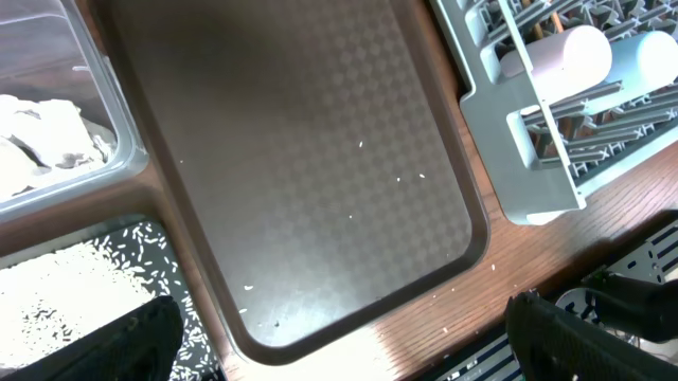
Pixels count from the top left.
What's the camera depth reading for the point at 175,273?
Depth: 31.3cm.
Work out how far the point at 336,340 is from the camera's viewpoint.
Roughly 34.5cm.
What is the true 3D distance from the point at 443,175 to the point at 321,103?
About 15.9cm, straight-line.
What is the depth value of the point at 321,103?
It's 35.7cm away.
How far apart are the point at 175,273 and the point at 336,340 in real space, point to point?
It's about 16.8cm.
For this image, determine the depth of the point at 586,54.
The point at 586,54 sits about 31.5cm away.
what is distance of the point at 443,175 to the camera
Maybe 39.2cm.
